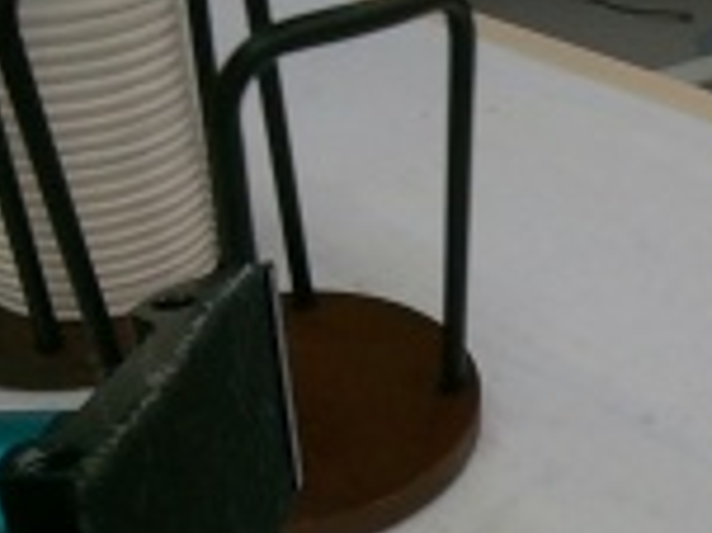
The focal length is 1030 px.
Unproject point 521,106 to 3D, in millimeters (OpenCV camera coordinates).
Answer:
(79, -76, 493)

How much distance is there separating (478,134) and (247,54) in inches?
10.88

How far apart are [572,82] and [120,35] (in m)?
0.27

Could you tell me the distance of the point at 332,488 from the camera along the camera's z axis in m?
0.26

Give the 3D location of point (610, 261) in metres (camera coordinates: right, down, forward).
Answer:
(0.093, -0.002, 0.367)

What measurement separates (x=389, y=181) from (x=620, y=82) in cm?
15.4

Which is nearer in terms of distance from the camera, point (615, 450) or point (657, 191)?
point (615, 450)

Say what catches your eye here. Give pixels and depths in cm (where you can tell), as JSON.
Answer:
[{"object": "holder", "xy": [360, 403], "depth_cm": 29.2}, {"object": "cups", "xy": [58, 77]}]

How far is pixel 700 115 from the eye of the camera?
1.559 ft

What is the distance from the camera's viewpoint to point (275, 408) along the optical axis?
0.11 m

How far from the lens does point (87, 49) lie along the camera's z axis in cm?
30.1

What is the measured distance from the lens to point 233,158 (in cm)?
20.9

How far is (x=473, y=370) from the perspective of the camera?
299 mm

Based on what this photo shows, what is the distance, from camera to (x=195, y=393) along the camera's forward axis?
0.09 m

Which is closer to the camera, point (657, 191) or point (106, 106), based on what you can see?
point (106, 106)

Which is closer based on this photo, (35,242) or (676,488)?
(676,488)

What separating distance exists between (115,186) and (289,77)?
0.23 meters

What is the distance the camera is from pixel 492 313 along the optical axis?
0.34 meters
